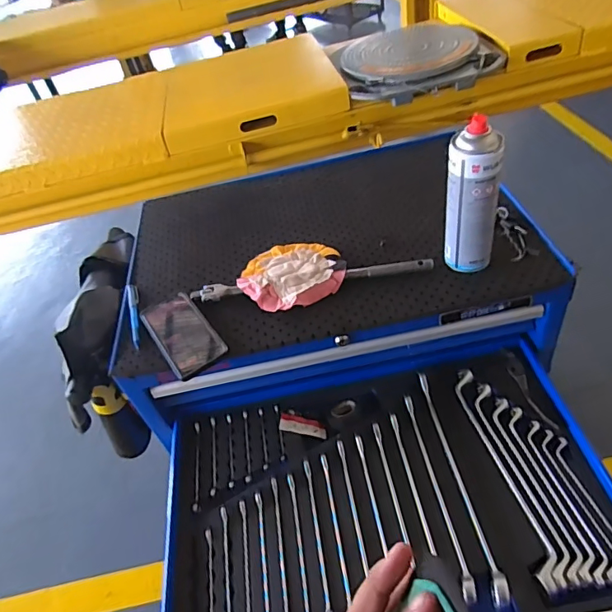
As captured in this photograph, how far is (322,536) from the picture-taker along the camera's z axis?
0.635 meters

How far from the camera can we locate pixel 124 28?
2.160m

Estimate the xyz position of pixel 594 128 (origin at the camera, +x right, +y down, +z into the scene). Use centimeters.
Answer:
(129.5, -79.7, 220.6)

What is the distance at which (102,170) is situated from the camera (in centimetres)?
110.2

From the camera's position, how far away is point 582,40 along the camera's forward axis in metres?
1.023

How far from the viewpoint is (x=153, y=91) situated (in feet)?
4.241

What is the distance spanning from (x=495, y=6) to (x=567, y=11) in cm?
32.3

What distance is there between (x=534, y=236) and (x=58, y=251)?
98.41 inches

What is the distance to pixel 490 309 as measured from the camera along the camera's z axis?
0.685m

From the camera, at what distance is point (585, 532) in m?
0.593

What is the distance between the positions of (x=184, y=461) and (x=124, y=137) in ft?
2.475

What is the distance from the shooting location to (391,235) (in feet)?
2.570

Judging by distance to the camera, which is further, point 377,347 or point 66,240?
point 66,240

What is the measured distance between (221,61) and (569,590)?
137.2 cm

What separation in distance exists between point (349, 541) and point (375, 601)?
0.381 metres

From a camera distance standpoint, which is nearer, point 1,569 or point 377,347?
point 377,347

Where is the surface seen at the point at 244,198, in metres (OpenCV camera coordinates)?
(-0.118, -0.205, 0.919)

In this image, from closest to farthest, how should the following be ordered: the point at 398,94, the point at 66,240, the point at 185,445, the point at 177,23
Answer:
the point at 185,445, the point at 398,94, the point at 177,23, the point at 66,240

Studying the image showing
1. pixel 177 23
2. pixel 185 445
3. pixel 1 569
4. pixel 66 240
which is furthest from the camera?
pixel 66 240

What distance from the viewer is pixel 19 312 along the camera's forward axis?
2309 mm

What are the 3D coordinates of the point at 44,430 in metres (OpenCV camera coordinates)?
(-0.996, 0.472, 1.832)

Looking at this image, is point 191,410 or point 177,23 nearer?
point 191,410

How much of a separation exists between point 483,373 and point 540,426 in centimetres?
10.9
